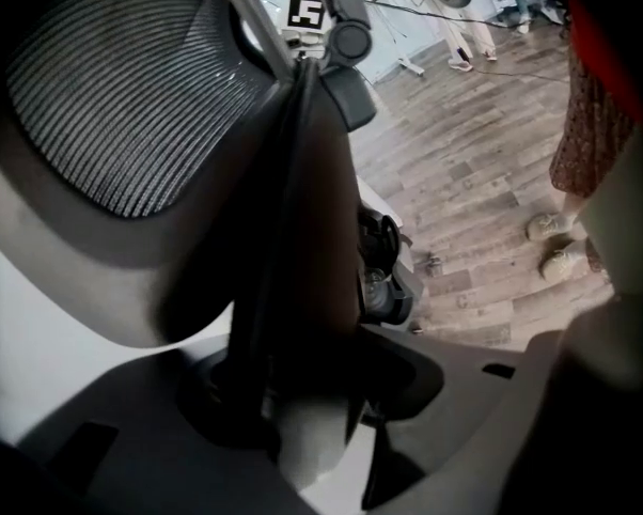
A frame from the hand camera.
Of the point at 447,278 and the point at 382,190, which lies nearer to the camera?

point at 447,278

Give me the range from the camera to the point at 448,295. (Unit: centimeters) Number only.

70.8

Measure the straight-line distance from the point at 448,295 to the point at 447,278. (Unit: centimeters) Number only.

8.8

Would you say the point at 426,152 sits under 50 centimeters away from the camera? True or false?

False

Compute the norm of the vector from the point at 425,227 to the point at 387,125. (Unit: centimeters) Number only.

107.1

